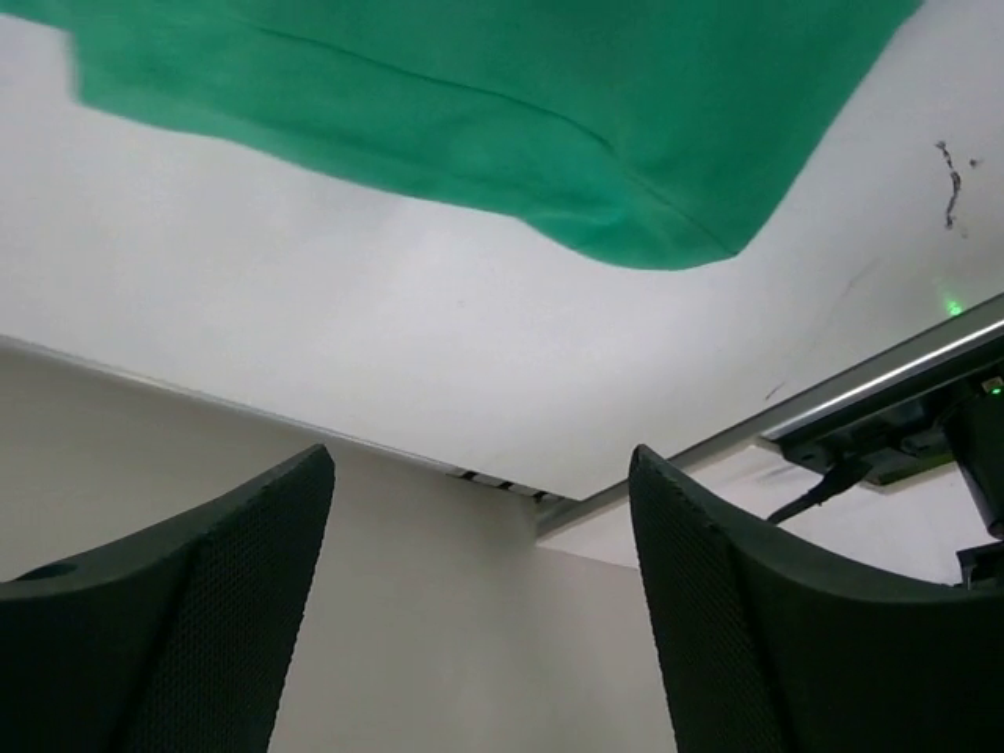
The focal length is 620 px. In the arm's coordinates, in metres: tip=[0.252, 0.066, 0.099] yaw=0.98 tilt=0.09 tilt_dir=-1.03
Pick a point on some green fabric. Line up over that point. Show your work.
Green fabric: at (643, 129)
Where the gripper would land: (496, 204)
Offset right in the image ≈ 0.040 m
Offset up in the image ≈ 0.037 m
Image right, in the arm's axes = (cos(yaw), sin(yaw)) = (cos(0.98), sin(0.98)) = (0.557, 0.830)
Image up, in the arm's axes = (-sin(yaw), cos(yaw)) = (-0.830, 0.557)
Move = offset right × image right + offset up × image up = 0.040 × (0.557, 0.830) + 0.037 × (-0.830, 0.557) = (-0.008, 0.054) m
Goal = tip + move = (0.252, 0.066) + (-0.008, 0.054) = (0.244, 0.120) m
Length of the move = √((-0.008)² + 0.054²) = 0.055 m
Lined up before moving (within 0.02 m)? 0.055 ≥ 0.02, so no
